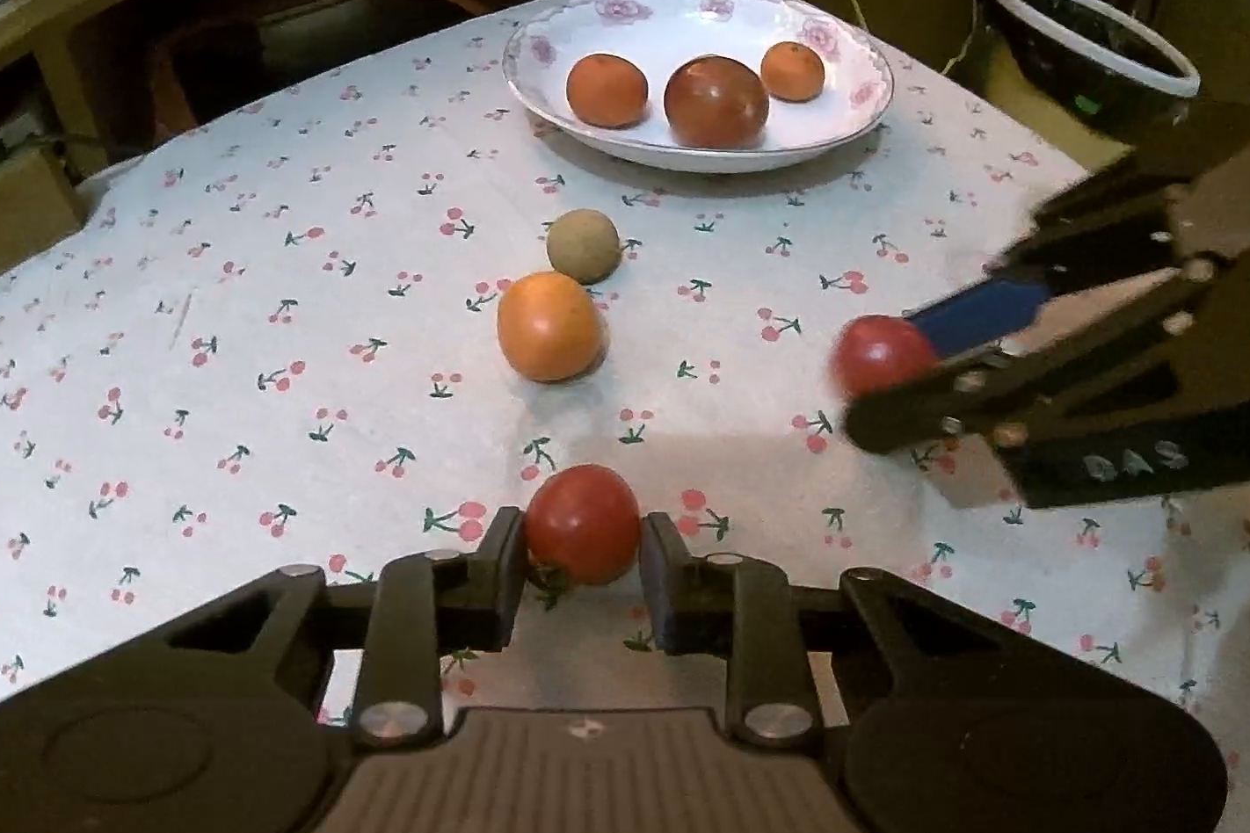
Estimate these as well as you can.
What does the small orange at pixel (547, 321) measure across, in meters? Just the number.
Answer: 0.030
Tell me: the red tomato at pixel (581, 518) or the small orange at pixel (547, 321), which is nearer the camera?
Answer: red tomato
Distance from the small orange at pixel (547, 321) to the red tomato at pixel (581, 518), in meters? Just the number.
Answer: 0.065
